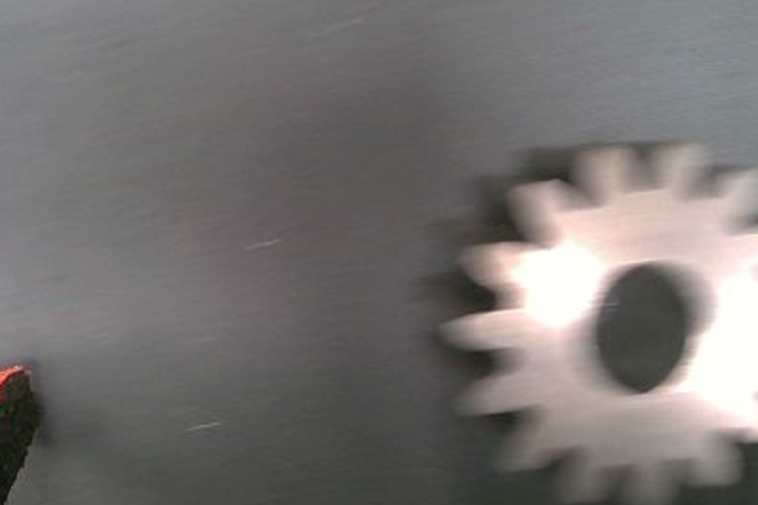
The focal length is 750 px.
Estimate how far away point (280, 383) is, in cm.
10.6
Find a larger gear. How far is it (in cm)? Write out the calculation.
Pixel: (678, 222)
Edge pixels: (638, 157), (638, 504)
Apparent size = 504 − 157 = 347 px
True size ≈ 4.0 cm
Depth = focal length × true size / apparent size = 750 × 4.0 / 347 = 8.6 cm
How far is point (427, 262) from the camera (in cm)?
10.5
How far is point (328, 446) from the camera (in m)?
0.108
